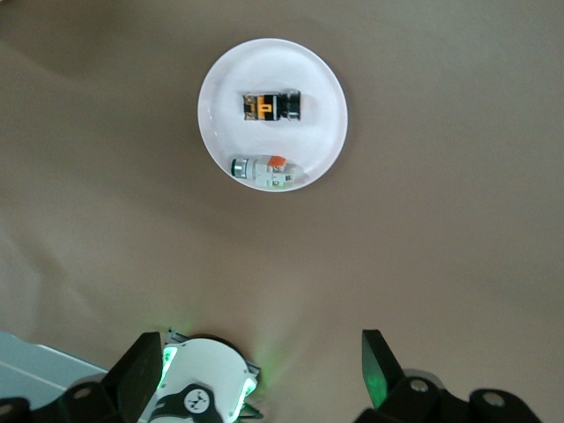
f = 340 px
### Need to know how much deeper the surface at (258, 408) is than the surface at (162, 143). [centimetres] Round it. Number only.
23

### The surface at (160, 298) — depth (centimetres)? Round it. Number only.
60

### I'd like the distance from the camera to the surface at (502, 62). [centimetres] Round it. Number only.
36

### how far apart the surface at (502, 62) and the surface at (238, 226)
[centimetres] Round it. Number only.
38

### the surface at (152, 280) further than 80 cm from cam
No

